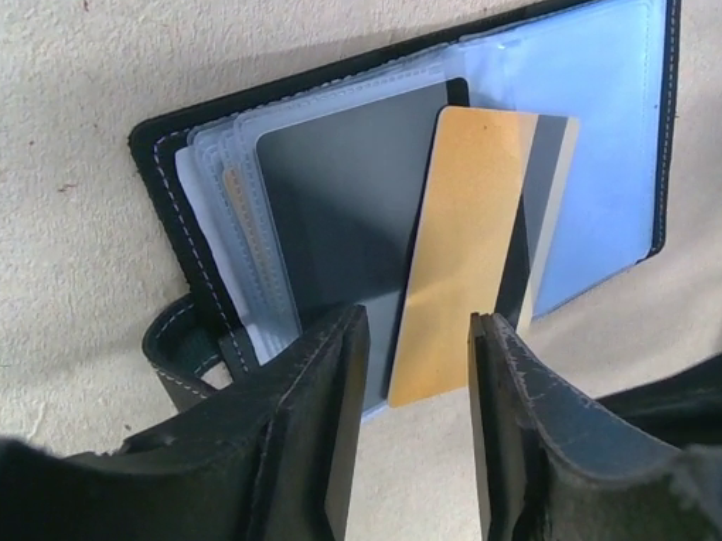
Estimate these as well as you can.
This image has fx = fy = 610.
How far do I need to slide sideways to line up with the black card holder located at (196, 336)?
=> Left: 5.3 cm
